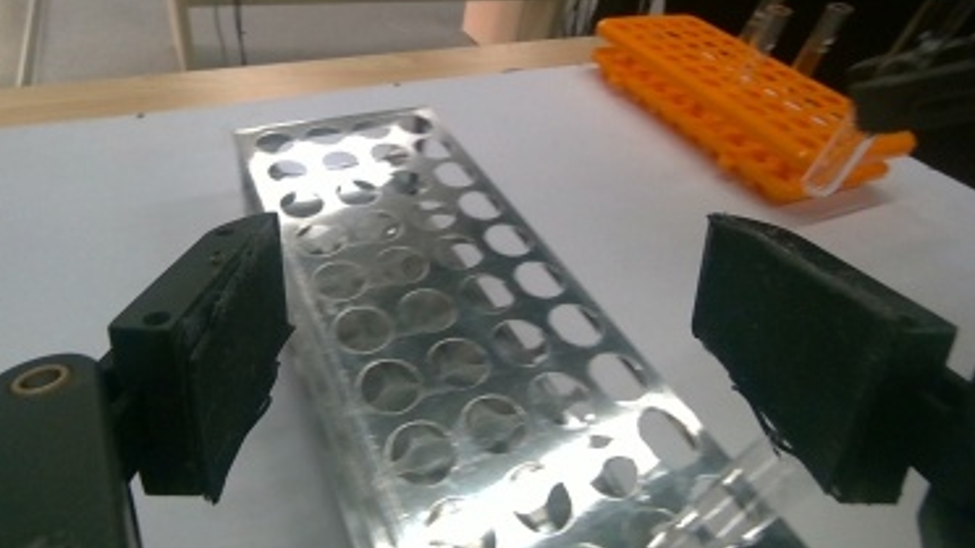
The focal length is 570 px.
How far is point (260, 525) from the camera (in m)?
0.205
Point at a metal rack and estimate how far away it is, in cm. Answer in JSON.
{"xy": [428, 305], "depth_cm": 19.7}
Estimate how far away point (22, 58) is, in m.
1.862
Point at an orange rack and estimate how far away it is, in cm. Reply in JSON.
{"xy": [727, 93], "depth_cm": 43.8}
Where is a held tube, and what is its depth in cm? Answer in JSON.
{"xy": [855, 142], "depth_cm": 25.5}
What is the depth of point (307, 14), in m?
2.408
